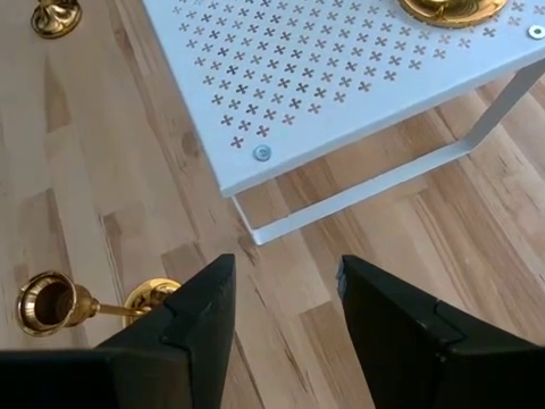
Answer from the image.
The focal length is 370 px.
depth to pixel 542,260 = 12.7 inches.
depth reading for pixel 86,159 = 15.6 inches.
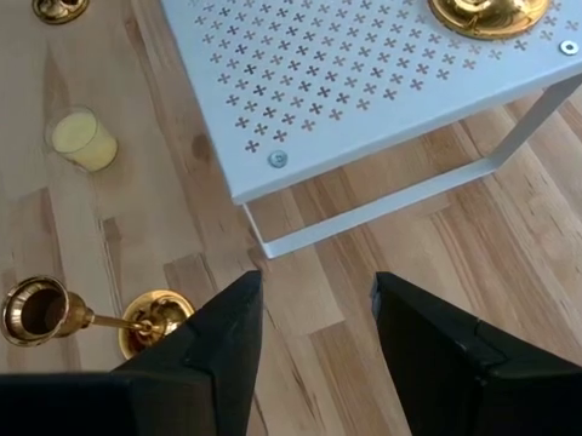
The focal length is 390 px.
depth to pixel 129,253 = 14.1 inches.
depth reading for pixel 315,355 = 12.6 inches.
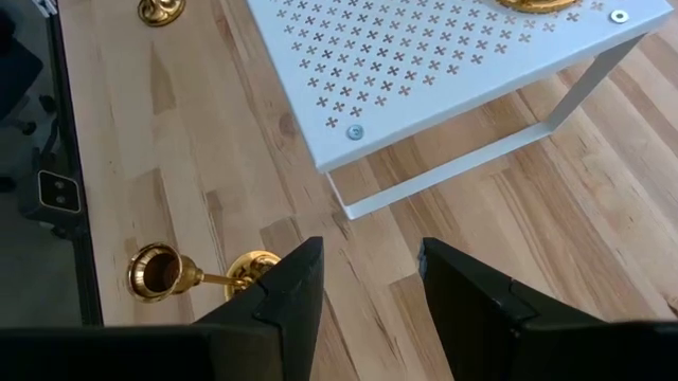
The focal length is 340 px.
depth to pixel 203,76 = 17.0 inches.
depth reading for pixel 375,246 = 13.3 inches.
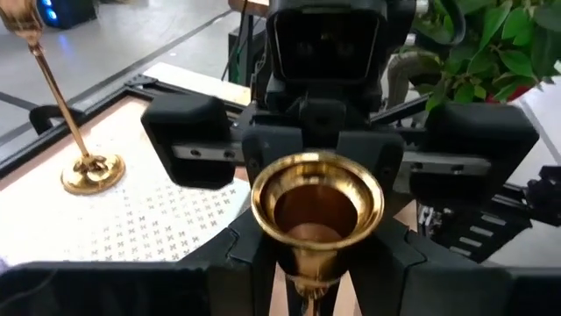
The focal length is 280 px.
depth to pixel 97,35 = 115.1 inches.
depth reading for pixel 210,75 = 102.1 inches.
